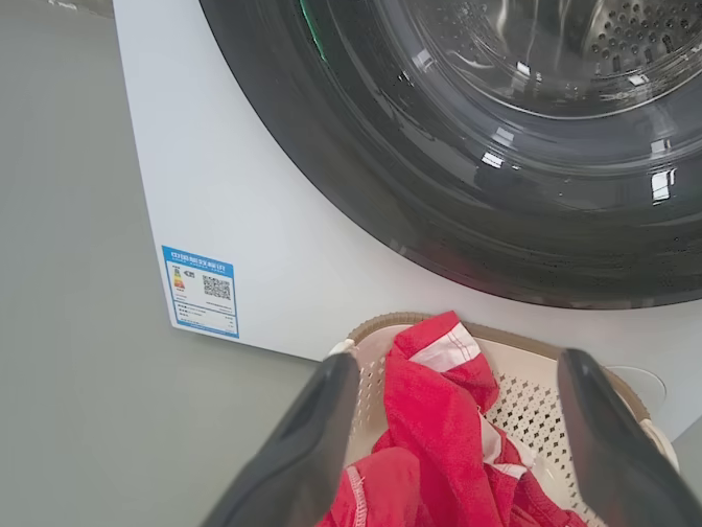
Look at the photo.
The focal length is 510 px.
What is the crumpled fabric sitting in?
A beige laundry basket with holes
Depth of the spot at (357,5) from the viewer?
About 35.4 centimetres.
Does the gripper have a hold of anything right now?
No, its fingers are open and don't appear to be gripping anything.
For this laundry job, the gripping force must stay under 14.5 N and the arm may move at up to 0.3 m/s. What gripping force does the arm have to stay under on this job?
The gripping force has to stay under 14.5 N.
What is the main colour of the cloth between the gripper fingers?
Red
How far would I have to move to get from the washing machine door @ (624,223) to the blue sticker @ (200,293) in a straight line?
About 42.6 centimetres.
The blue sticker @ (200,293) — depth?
About 57.4 centimetres.
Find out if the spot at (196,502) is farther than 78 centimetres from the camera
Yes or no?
No.
